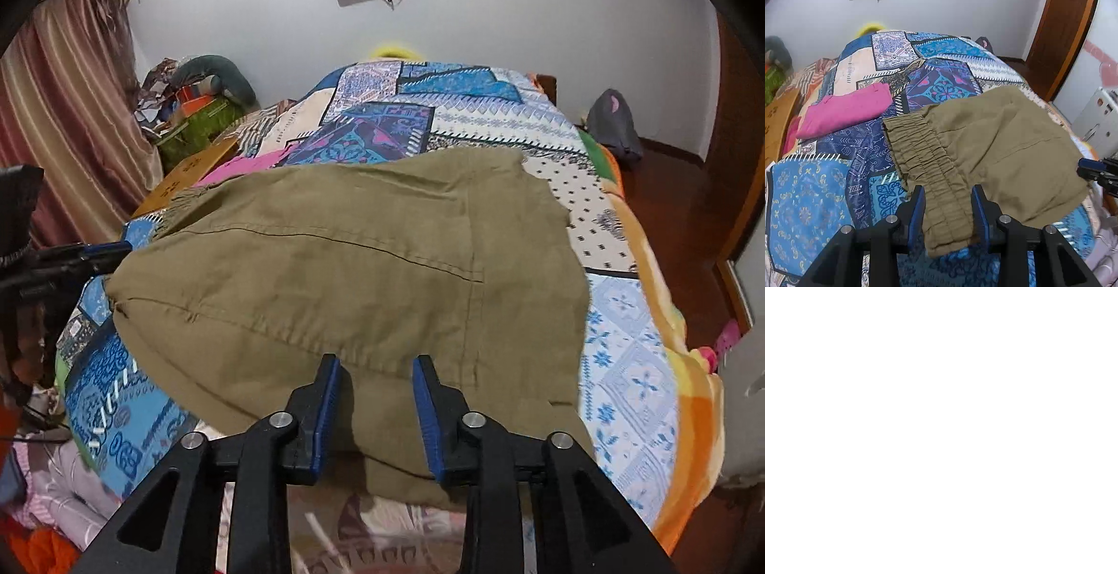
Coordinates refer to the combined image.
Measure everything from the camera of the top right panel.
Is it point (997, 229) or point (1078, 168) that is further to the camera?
point (1078, 168)

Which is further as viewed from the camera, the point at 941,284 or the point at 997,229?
the point at 941,284

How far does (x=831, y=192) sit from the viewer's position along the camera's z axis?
19.1 cm

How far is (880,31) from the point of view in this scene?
2.070 ft

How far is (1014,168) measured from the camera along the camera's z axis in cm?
17.7

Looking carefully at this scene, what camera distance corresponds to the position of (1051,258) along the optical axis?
0.042 m

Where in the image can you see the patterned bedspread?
(808, 198)

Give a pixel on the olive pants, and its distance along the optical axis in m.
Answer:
[999, 152], 0.201 m

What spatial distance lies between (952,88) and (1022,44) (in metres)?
2.285

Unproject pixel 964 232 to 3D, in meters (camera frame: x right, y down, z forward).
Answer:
(0.020, 0.078, 0.121)

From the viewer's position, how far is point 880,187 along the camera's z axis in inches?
7.12

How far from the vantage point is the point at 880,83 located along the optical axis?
40.3 cm

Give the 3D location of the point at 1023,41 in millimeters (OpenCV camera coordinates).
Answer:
(1199, -1545, 1724)

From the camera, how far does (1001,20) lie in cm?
139.0

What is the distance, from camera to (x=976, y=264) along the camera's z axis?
0.104 m

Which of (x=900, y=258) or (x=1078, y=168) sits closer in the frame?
(x=900, y=258)

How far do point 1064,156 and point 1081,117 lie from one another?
0.910 meters

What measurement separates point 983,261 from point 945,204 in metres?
0.066

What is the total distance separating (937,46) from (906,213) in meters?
0.639
